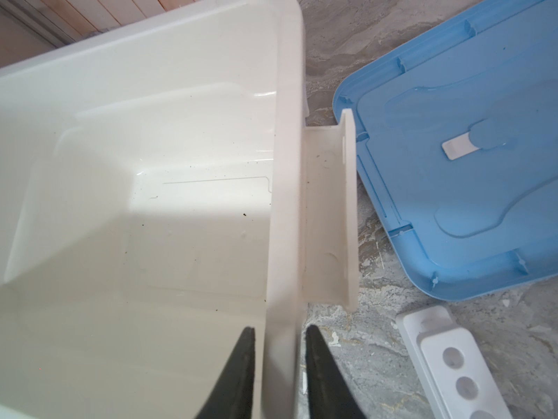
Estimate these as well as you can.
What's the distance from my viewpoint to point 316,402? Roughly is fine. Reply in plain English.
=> Roughly 7 cm from the viewpoint.
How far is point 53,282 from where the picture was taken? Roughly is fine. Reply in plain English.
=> That's 25 cm.
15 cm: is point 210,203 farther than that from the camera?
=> yes
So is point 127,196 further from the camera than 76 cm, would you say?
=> no
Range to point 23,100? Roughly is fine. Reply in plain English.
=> About 23 cm.
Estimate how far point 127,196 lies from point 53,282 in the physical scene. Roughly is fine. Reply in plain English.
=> About 12 cm apart.
